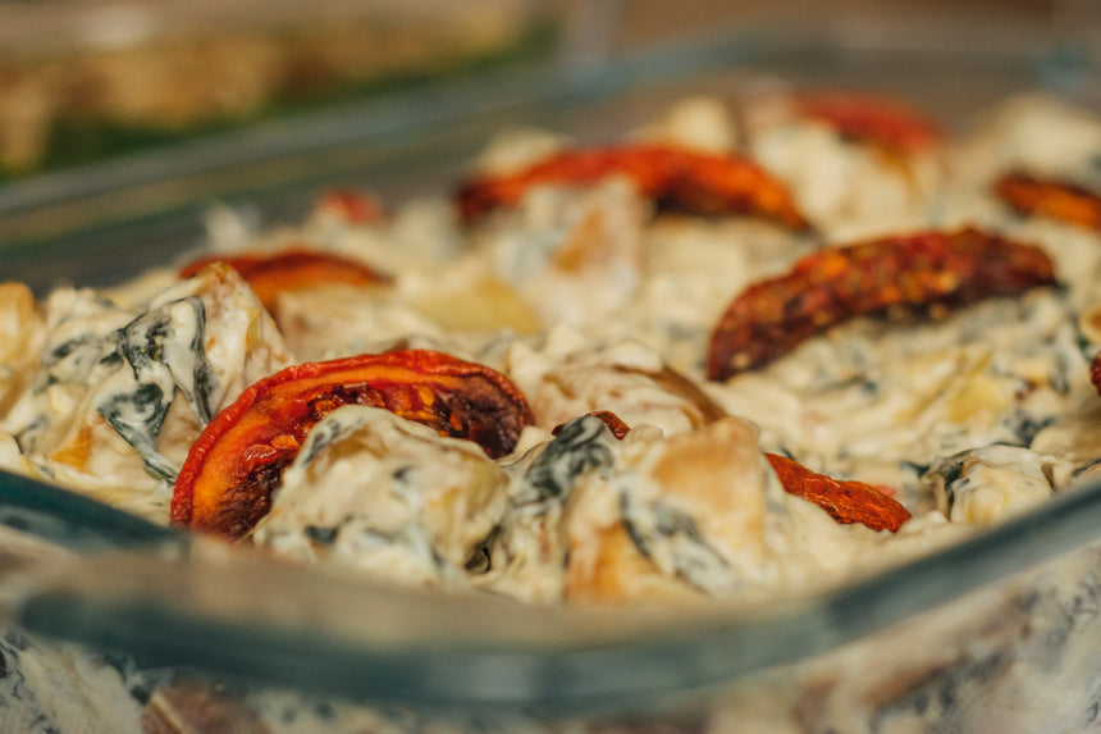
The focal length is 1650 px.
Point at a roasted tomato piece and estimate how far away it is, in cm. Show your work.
Pixel: (315, 393)
Endpoints: (177, 478), (507, 378)
Span in pixels = sqrt((507 - 177)^2 + (478 - 378)^2) = 345 px
Actual span: about 4.5 cm
Distance = focal length * actual span / span in pixels = 1650 * 4.5 / 345 = 21.5 cm
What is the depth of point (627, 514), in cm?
19.3
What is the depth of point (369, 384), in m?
0.219
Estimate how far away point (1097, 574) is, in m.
0.198
